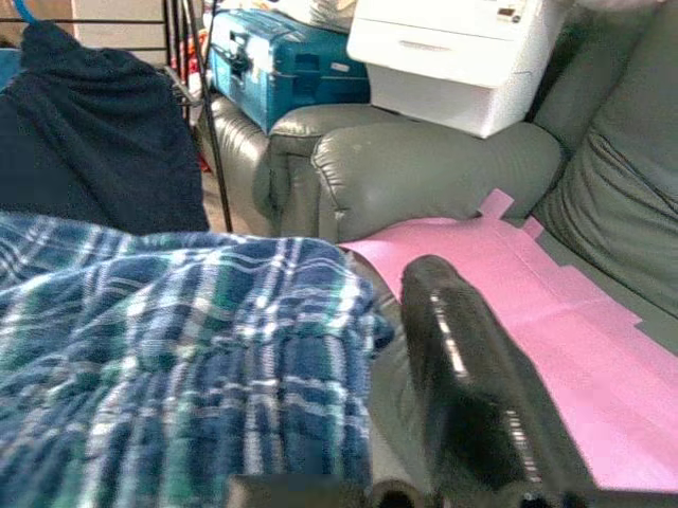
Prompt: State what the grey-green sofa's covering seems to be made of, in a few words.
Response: leather or imitation leather

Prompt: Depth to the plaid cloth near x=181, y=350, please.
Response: 10.2 centimeters.

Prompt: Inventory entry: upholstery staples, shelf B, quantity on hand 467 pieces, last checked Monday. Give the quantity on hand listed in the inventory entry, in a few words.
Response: 467 pieces

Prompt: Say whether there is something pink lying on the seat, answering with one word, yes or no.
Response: Yes

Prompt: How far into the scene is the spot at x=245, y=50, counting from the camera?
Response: 110.8 centimeters.

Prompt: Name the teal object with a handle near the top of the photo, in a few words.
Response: a hard-sided case

